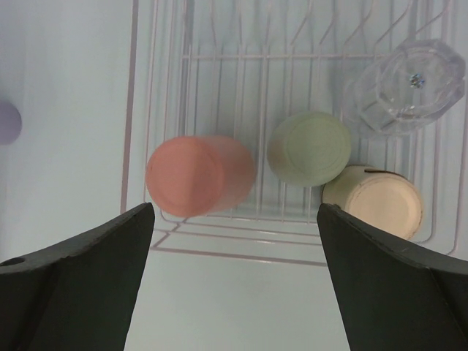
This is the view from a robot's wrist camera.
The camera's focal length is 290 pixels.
How far are the gripper fingertips from the salmon-red cup at (199, 175)? Answer: 67 mm.
Is the beige cup at (377, 197) beyond where the jaws end up after a 70 mm advance along their pointing direction? Answer: Nope.
Tell me whether the jaws would still fall short of the rack at (229, 67) once pushed 100 mm along their axis. Answer: Yep.
Would you say the beige cup at (377, 197) is left or right of the gripper? Answer: Right.
